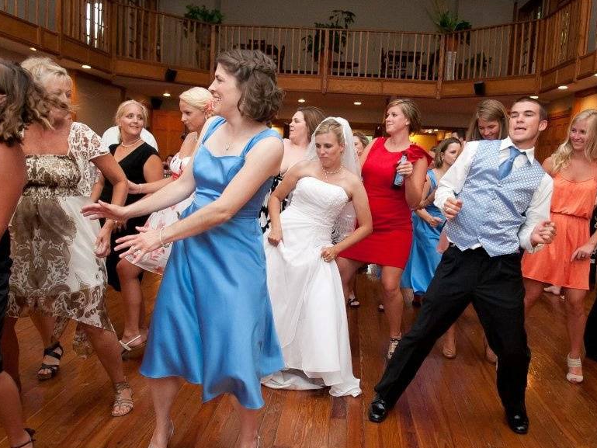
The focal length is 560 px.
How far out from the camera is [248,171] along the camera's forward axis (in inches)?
74.0

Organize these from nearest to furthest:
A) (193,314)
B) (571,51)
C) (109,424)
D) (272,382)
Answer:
(193,314) < (109,424) < (272,382) < (571,51)

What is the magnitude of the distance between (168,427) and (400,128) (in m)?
2.20

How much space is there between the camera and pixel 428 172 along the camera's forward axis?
5101 millimetres

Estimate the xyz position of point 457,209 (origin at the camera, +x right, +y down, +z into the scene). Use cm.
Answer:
(68, -6, 238)

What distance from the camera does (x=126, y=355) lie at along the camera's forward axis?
3443mm

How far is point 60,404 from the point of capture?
274 centimetres

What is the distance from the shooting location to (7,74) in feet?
6.13

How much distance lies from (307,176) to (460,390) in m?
1.51

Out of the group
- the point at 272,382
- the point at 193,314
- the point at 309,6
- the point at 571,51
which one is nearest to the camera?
the point at 193,314

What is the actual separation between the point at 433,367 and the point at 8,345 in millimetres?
2381

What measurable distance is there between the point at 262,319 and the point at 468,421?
53.0 inches

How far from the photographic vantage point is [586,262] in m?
3.19

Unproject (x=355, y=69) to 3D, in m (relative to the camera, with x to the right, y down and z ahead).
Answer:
(1.57, -4.20, 15.27)

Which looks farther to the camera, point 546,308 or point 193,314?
point 546,308

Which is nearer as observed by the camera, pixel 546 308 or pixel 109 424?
pixel 109 424

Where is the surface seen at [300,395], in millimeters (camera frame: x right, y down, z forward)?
(9, 912, 2984)

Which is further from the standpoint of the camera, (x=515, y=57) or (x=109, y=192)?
(x=515, y=57)

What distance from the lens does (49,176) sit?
2407 millimetres

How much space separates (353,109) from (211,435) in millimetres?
13030

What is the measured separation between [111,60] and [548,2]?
920cm

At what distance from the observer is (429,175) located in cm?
502

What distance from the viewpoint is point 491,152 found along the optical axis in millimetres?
2497
